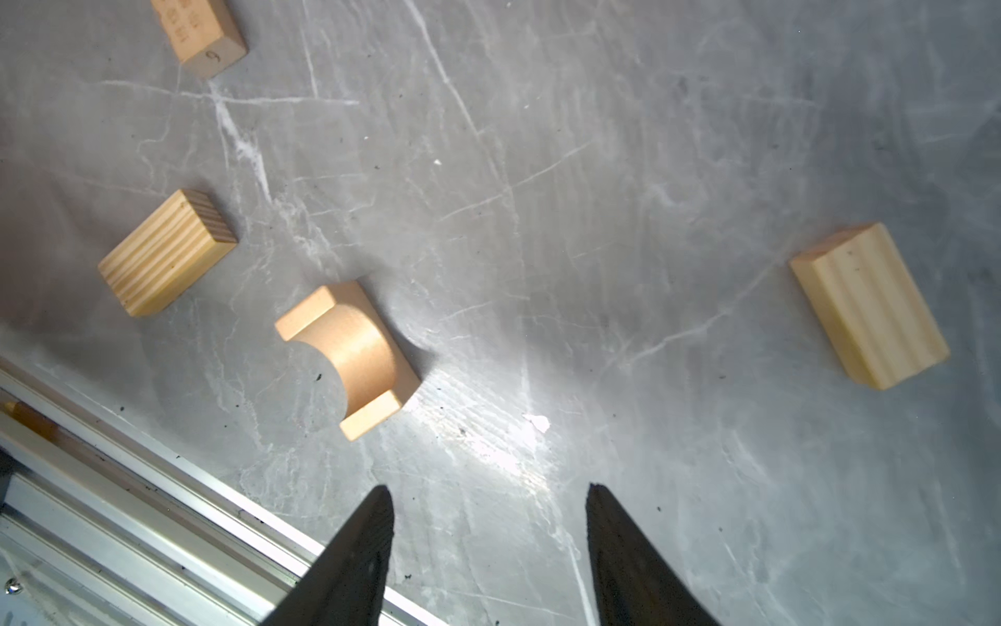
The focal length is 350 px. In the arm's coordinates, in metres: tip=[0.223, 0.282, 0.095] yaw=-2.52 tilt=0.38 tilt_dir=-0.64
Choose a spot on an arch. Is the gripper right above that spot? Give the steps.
Arch: pixel (352, 352)
Where the gripper would land: (504, 393)
Gap right in the image ≈ -0.070 m
Gap up in the image ≈ 0.021 m
Image right, in the arm's axes = (cos(yaw), sin(yaw)) = (cos(-2.52), sin(-2.52)) = (-0.813, -0.582)
Image up, in the arm's axes = (-sin(yaw), cos(yaw)) = (0.582, -0.813)
Move = gap right * image right + gap up * image up = -0.070 * (-0.813, -0.582) + 0.021 * (0.582, -0.813) = (0.069, 0.024) m
Target = tip + move = (0.223, 0.282) + (0.069, 0.024) = (0.292, 0.306) m
Length of the move = sqrt(0.069^2 + 0.024^2) = 0.073 m
Lined up (within 0.02 m)? 0.073 >= 0.02, so no
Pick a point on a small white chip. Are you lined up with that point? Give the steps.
Small white chip: pixel (536, 423)
Where the gripper would land: (504, 393)
Gap right in the image ≈ 0.017 m
Gap up in the image ≈ -0.014 m
Image right, in the arm's axes = (cos(yaw), sin(yaw)) = (cos(-2.52), sin(-2.52)) = (-0.813, -0.582)
Image up, in the arm's axes = (-sin(yaw), cos(yaw)) = (0.582, -0.813)
Move = gap right * image right + gap up * image up = 0.017 * (-0.813, -0.582) + (-0.014) * (0.582, -0.813) = (-0.022, 0.001) m
Target = tip + move = (0.223, 0.282) + (-0.022, 0.001) = (0.201, 0.283) m
Length of the move = sqrt((-0.022)^2 + 0.001^2) = 0.022 m
Lined up (within 0.02 m)? 0.022 >= 0.02, so no
